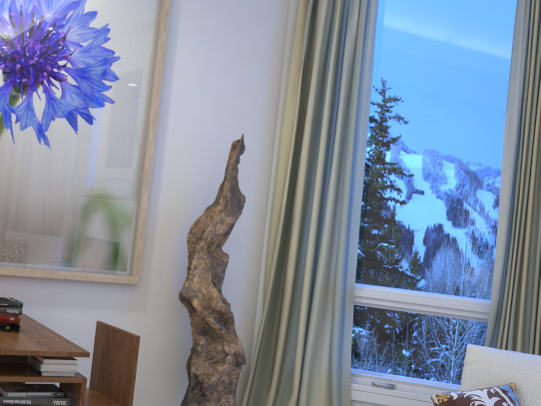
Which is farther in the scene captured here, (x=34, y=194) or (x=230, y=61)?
(x=230, y=61)

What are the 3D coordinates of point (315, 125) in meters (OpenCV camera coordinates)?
(0.19, -0.33, 3.81)

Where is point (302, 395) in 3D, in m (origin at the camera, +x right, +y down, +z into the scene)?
(0.13, 0.81, 3.70)

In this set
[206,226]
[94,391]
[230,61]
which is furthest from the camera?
[230,61]

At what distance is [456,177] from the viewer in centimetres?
378

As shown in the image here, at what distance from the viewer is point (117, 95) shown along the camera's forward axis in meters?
3.53

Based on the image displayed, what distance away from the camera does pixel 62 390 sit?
2605 millimetres

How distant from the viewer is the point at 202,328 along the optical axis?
3534 mm

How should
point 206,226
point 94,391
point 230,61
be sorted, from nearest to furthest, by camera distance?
point 94,391 → point 206,226 → point 230,61

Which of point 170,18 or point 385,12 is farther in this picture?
point 385,12

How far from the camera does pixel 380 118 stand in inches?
152

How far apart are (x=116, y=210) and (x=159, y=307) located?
449 mm

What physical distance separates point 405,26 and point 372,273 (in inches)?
42.6

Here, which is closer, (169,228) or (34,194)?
(34,194)

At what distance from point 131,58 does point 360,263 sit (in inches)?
51.7

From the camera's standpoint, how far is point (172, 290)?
368 centimetres

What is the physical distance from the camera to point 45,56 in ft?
11.1

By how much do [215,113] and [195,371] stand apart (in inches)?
42.8

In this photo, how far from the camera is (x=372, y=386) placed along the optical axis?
374 cm

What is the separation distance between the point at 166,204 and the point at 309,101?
29.8 inches

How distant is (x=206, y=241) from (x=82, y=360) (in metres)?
0.69

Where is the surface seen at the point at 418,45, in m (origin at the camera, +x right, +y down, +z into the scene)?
(0.64, -0.68, 3.85)

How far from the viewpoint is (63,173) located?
11.3 ft
